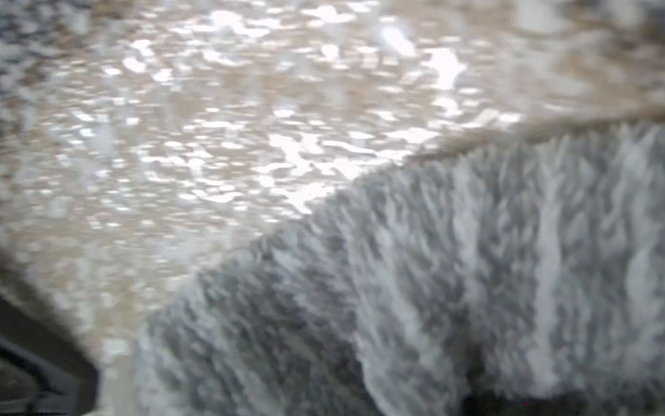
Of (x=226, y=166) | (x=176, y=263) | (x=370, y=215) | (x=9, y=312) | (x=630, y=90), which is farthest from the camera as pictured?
(x=9, y=312)

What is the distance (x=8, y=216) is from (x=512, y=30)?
15.2cm

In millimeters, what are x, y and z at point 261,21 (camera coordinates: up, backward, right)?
(35, -89, -13)

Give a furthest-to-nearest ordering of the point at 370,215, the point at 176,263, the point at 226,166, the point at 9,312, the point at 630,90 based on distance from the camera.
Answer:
1. the point at 9,312
2. the point at 176,263
3. the point at 226,166
4. the point at 370,215
5. the point at 630,90

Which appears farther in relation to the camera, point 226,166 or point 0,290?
point 0,290

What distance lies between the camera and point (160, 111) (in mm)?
116

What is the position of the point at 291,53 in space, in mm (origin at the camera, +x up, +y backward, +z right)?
(30, -89, -7)

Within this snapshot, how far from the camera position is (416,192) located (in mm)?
78

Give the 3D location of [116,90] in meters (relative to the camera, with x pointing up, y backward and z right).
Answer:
(0.028, -0.120, -0.051)

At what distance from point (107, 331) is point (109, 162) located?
0.050m

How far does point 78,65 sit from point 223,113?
0.143 feet

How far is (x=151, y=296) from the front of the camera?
13.9cm

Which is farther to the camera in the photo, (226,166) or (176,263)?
(176,263)

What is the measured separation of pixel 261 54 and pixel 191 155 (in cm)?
3.3

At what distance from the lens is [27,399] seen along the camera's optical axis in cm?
15.9

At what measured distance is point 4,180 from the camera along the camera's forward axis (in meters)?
0.147

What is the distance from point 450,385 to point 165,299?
8.8 centimetres

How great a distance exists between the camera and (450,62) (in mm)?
75

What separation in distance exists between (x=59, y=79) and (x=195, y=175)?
4.4 cm

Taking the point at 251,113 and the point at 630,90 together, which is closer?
the point at 630,90

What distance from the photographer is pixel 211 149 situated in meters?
0.110

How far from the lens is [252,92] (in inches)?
3.86

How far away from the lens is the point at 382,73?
83 mm
